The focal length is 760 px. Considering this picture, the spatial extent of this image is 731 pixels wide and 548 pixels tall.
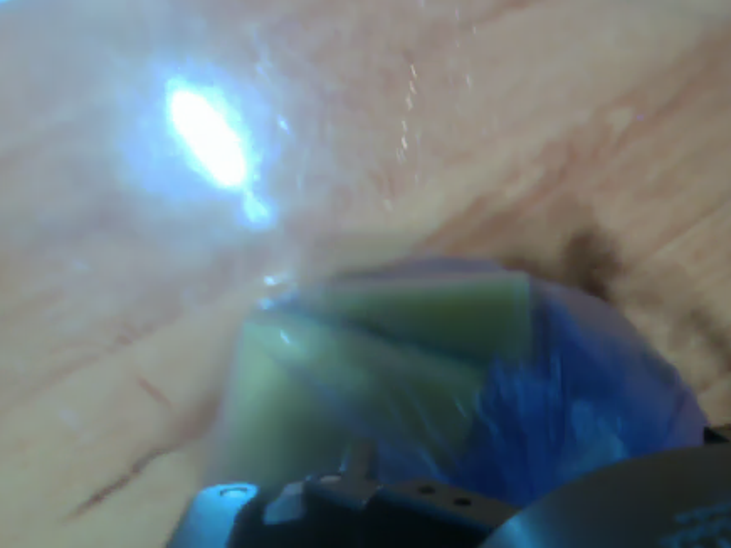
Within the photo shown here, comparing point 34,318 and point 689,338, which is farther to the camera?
point 689,338

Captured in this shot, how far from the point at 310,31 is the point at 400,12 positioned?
45 mm

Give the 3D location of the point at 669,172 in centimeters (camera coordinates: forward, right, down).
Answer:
(39.2, 16.0, -5.3)

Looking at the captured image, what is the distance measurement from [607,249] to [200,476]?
0.234 meters

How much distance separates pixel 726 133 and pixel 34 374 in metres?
0.365

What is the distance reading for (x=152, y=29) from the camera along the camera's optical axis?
35.3cm

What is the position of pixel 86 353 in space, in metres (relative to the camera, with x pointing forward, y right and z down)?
(0.361, -0.129, 0.037)

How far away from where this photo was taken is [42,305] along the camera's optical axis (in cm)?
35.7

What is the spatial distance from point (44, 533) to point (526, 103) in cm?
31.0

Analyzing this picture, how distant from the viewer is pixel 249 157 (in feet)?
1.193

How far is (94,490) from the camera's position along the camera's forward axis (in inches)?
14.42

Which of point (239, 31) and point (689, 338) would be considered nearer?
point (239, 31)

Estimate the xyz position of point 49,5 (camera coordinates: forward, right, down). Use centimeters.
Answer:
(34.7, -14.0, -11.9)

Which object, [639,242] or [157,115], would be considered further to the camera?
[639,242]

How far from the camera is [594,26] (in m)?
0.380

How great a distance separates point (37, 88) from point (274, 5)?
0.113 meters

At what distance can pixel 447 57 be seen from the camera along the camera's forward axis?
37.2 cm

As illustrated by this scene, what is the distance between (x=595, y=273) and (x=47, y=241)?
0.267m

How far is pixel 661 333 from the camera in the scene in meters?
0.399

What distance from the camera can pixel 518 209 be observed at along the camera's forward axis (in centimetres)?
38.3

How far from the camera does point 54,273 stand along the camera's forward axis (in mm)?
357
